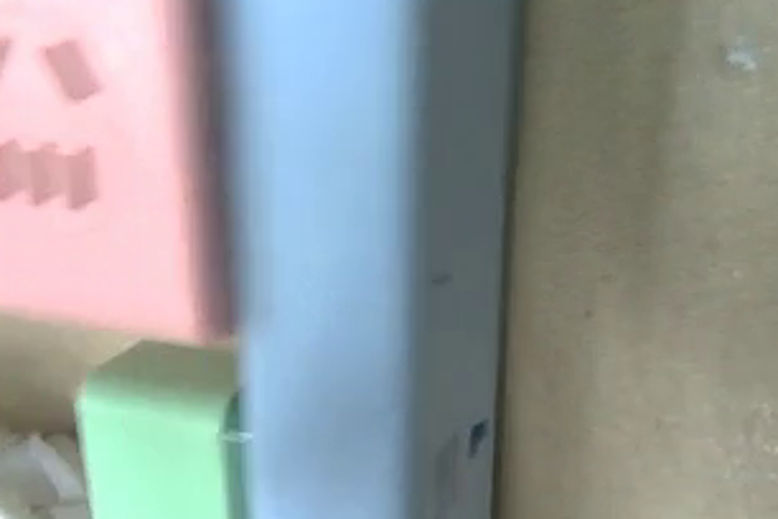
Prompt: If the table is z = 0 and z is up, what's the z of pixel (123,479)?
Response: 41 millimeters.

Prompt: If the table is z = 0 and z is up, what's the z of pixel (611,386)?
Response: 0 millimeters.

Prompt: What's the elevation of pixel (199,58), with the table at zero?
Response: 52 millimeters.

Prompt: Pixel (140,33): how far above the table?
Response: 56 millimeters.

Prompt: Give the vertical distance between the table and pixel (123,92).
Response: 57 millimeters.

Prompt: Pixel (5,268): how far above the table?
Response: 63 millimeters.

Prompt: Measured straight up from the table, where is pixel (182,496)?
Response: 39 millimeters.

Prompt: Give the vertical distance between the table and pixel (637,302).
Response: 0 millimeters.

